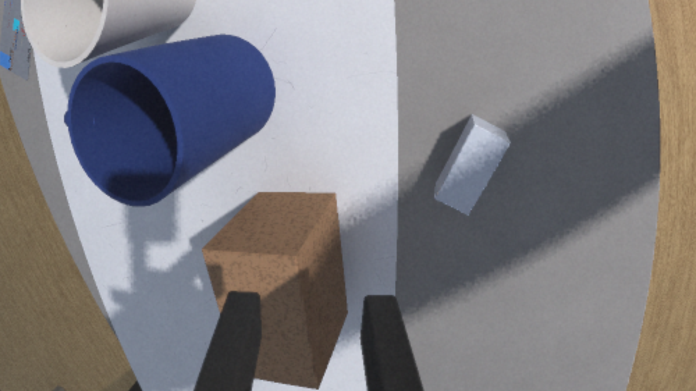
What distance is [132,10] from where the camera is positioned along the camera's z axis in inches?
6.90

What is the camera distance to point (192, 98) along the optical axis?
170 mm

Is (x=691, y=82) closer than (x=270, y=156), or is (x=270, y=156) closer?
(x=270, y=156)

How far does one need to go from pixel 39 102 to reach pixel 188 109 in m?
0.256

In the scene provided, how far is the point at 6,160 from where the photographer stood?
1.494 metres

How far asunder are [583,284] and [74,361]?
107.81 inches

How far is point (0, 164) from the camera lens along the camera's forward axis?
1.518m

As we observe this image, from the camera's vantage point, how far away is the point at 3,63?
0.294m

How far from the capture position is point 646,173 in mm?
219

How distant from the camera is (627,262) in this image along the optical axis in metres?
0.244

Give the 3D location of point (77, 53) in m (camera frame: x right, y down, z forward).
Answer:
(-0.144, -0.078, 0.184)

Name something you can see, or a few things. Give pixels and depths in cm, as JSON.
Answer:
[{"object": "block", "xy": [471, 164], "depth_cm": 22.1}, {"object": "mug", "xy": [139, 123], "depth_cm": 22.6}, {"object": "box", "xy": [287, 277], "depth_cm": 20.9}, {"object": "card", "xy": [14, 34], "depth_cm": 27.8}]

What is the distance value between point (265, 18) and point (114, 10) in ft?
0.317

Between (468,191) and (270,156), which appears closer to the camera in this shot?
(468,191)

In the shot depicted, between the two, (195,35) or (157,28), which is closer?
(157,28)

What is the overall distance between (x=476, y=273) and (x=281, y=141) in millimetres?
157

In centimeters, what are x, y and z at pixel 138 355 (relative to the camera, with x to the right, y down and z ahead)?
(-23.7, 18.4, 41.6)

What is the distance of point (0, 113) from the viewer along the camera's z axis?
1.387 metres
